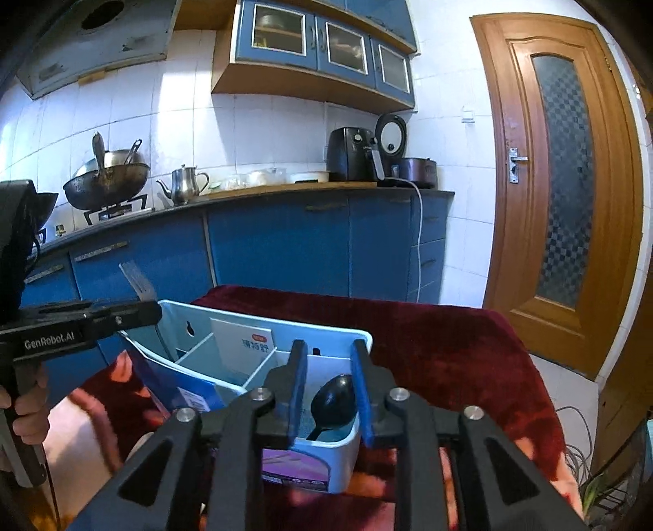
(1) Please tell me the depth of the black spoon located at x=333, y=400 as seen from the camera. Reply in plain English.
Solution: Depth: 13.9 centimeters.
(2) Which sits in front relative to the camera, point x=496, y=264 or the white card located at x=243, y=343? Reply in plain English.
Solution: That would be the white card located at x=243, y=343.
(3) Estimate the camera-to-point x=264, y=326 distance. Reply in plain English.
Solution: 16.6 centimeters from the camera.
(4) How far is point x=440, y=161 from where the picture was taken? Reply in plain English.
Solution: Looks like 119.9 centimeters.
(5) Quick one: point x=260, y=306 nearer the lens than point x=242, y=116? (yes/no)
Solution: Yes.
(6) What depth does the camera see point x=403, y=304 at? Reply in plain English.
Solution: About 41.1 centimeters from the camera.
